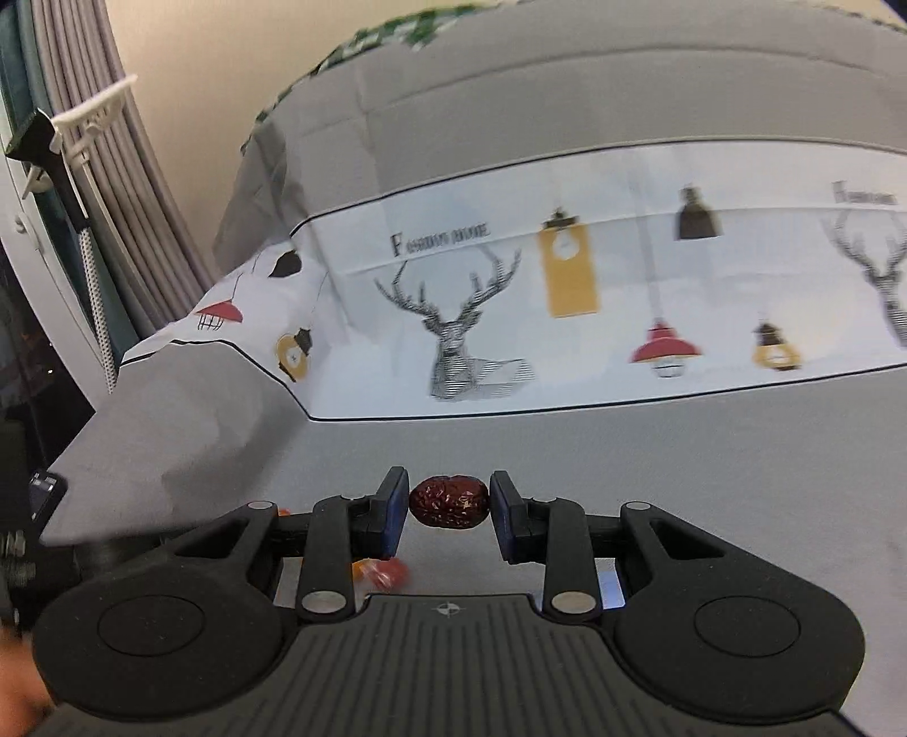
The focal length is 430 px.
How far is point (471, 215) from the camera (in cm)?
51.1
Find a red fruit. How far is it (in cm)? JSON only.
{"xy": [454, 502], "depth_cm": 12.9}
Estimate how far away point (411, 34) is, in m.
0.450
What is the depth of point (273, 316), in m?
0.506
